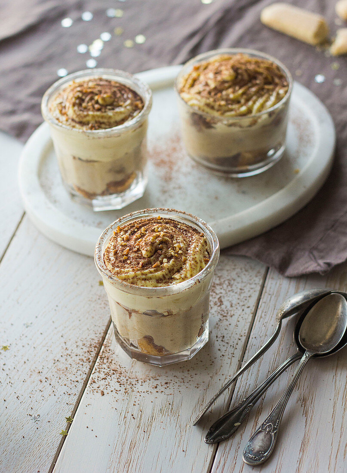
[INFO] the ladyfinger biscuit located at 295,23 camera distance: 696 millimetres.
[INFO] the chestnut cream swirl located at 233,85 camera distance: 552 millimetres.
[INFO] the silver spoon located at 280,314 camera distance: 479 millimetres.
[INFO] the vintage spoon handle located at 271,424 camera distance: 434 millimetres.
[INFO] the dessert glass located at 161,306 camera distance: 435 millimetres.
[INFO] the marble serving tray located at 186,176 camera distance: 583 millimetres.
